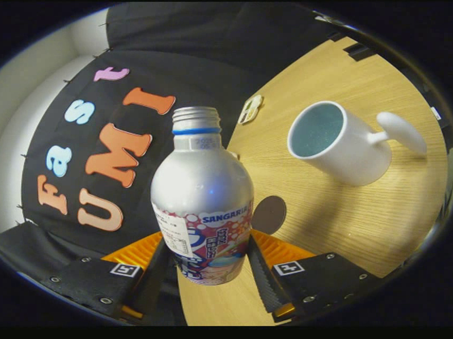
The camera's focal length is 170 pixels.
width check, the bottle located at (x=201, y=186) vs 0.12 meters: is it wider no
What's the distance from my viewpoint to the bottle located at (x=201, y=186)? 8.4 centimeters
